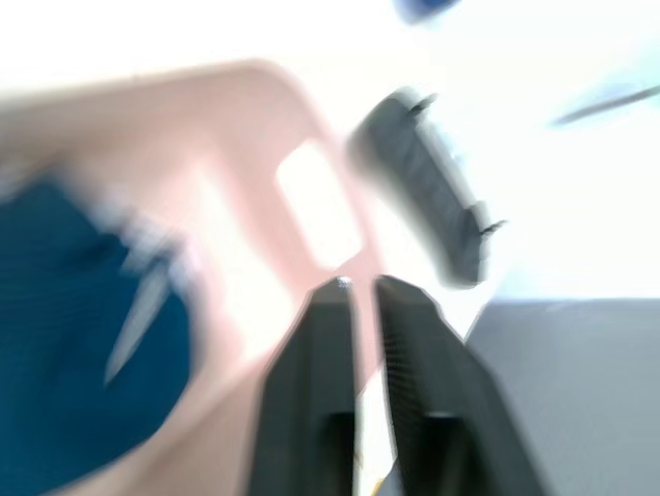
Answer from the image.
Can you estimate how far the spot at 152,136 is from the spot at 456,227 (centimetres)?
My estimate is 33.4 cm.
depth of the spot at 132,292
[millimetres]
The spot at 132,292 sits about 156 mm away.
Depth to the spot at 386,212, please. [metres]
About 0.395 m.
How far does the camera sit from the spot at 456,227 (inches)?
I'd say 17.2 in.
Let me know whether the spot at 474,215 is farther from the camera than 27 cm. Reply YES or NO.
YES
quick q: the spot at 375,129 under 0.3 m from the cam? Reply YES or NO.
NO
